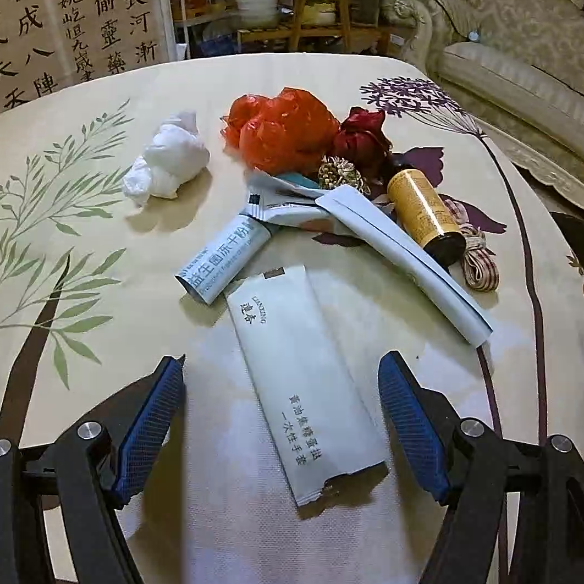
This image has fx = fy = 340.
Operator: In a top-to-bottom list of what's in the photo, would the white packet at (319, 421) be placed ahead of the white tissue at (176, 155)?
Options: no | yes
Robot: no
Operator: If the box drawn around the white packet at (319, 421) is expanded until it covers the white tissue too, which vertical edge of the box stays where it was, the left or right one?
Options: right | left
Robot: right
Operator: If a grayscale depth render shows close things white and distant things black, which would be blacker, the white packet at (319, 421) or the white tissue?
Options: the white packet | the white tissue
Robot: the white tissue
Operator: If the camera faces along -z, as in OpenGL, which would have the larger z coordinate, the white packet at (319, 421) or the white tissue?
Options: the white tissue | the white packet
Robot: the white packet
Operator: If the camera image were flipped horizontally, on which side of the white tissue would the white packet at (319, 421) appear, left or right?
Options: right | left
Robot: left
